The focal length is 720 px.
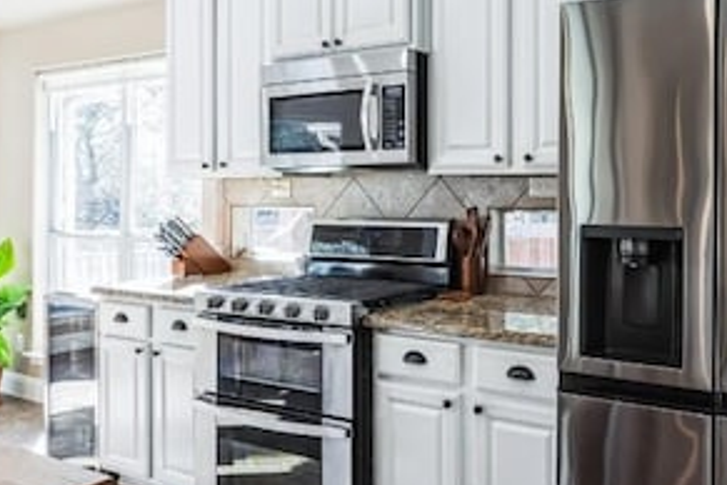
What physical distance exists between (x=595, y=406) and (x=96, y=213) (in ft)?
13.2

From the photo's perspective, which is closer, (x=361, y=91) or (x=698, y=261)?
(x=698, y=261)

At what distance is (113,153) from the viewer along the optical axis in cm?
490

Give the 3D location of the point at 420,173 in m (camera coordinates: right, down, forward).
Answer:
(0.26, -0.30, 3.15)

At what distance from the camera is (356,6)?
2860mm

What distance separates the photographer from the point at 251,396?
9.42 ft

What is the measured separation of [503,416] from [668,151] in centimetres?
103

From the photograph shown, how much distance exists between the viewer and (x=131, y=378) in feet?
11.7

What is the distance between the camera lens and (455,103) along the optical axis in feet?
8.77

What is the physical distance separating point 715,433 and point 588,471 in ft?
1.17

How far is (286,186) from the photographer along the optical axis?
3.80 metres

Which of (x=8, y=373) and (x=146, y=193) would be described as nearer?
(x=146, y=193)

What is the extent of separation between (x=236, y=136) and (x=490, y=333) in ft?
5.80

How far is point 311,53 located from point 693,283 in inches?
77.3

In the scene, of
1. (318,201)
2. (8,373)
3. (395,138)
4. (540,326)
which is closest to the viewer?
(540,326)

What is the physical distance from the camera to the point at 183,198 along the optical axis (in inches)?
177

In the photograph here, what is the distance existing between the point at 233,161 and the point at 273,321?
1.06 meters

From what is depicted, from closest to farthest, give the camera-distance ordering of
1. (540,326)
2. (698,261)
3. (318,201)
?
(698,261)
(540,326)
(318,201)

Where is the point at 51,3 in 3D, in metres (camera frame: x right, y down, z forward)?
(-1.88, -1.51, 4.92)

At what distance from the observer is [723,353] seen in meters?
1.55

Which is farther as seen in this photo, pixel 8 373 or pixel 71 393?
pixel 8 373

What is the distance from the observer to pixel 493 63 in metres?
2.54

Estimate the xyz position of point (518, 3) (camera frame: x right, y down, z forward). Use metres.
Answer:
(0.55, -0.85, 2.45)
